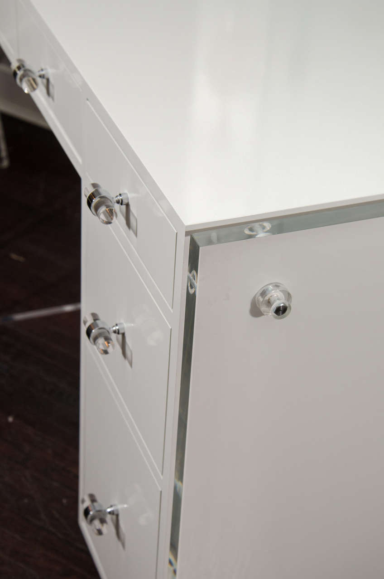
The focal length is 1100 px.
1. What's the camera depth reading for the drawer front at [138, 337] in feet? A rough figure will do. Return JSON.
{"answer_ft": 4}
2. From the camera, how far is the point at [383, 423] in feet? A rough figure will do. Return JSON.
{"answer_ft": 5}
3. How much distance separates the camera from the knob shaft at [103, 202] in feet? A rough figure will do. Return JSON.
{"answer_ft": 4}
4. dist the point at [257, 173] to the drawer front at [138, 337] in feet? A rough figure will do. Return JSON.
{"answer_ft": 1}
